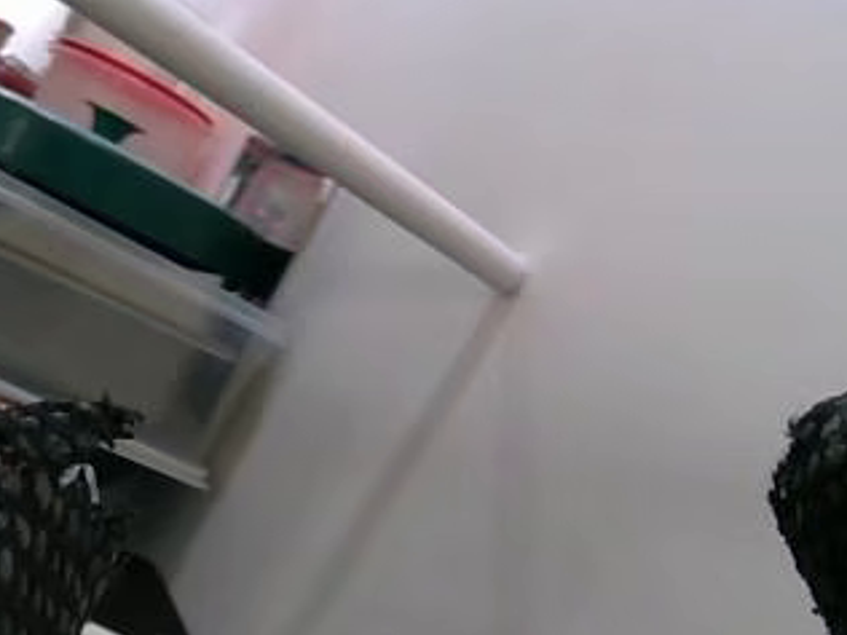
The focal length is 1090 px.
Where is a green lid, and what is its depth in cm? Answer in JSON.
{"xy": [36, 146], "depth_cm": 84.8}
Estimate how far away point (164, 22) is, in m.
0.629
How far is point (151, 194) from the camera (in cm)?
87.2
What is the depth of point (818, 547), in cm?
9.1
